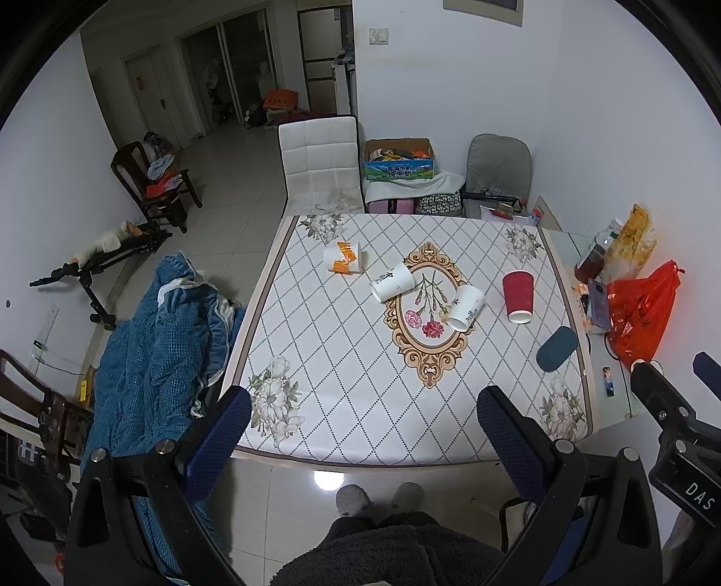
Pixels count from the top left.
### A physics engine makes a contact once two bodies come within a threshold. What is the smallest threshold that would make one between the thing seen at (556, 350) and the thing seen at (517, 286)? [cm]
7

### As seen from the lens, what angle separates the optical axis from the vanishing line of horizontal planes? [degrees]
54

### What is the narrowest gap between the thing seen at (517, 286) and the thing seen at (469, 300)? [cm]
8

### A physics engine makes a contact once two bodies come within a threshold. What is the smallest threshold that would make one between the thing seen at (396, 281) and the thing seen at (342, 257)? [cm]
7

